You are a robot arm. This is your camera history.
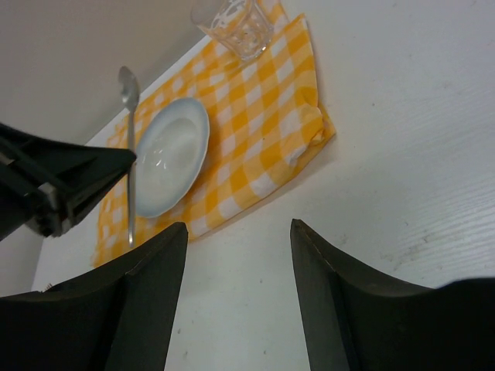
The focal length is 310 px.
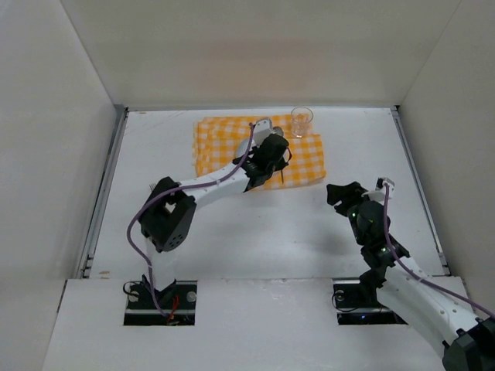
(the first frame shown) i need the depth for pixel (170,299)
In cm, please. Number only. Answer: 11.7
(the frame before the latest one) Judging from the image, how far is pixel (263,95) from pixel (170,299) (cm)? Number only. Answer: 30.9
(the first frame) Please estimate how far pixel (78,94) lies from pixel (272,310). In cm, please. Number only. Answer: 65.2
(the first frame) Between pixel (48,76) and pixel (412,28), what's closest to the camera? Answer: pixel (412,28)
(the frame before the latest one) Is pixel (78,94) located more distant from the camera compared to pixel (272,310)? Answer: Yep
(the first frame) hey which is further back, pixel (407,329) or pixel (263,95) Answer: pixel (263,95)
